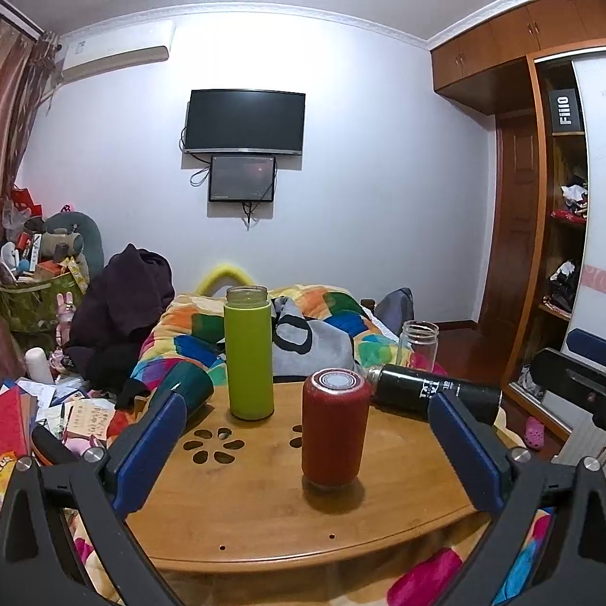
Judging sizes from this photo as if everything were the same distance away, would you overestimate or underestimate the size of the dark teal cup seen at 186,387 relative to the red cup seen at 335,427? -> underestimate
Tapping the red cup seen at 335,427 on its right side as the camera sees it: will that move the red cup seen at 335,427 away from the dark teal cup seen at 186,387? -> no
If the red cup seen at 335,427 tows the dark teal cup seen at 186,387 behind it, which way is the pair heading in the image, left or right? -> right
